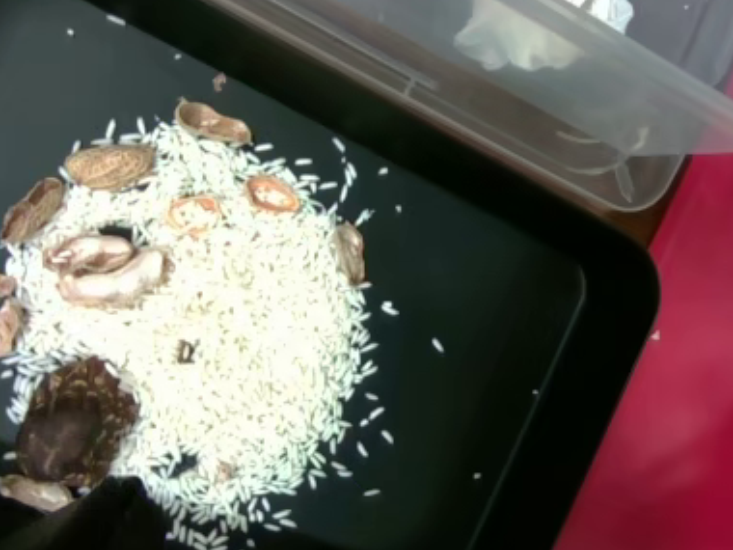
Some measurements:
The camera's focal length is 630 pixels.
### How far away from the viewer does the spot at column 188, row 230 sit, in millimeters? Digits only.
233

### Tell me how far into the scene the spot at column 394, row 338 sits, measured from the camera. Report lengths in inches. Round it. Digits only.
10

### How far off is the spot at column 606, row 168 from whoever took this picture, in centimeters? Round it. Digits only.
25

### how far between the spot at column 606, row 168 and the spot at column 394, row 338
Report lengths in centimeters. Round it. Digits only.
11

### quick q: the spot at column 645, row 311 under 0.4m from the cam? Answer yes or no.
Yes

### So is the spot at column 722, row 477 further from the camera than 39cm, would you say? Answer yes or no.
No

